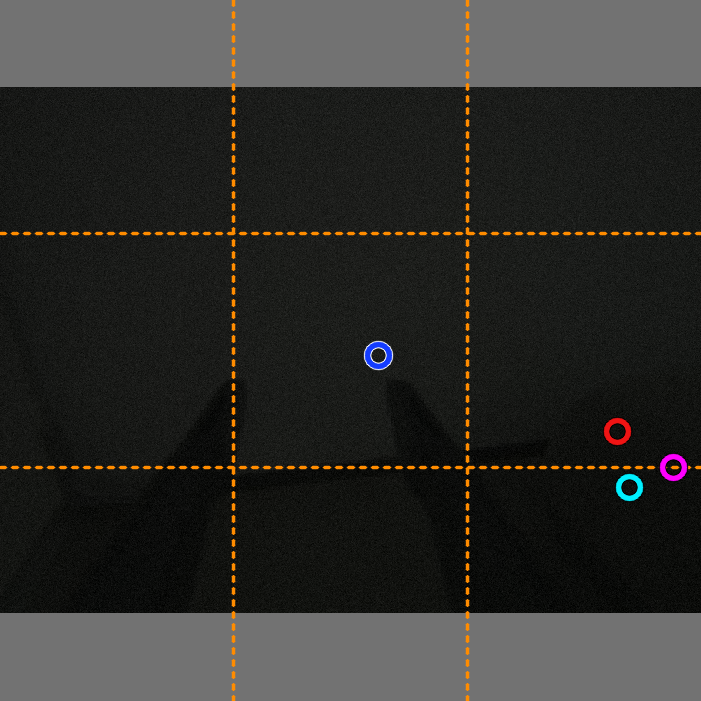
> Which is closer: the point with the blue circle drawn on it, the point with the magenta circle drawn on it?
The point with the magenta circle drawn on it.
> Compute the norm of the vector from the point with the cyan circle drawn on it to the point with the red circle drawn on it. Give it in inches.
About 3.0 inches.
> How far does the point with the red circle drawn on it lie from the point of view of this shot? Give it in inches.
About 21.2 inches.
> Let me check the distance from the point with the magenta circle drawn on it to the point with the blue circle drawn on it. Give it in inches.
About 18.5 inches.
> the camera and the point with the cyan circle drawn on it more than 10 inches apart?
Yes.
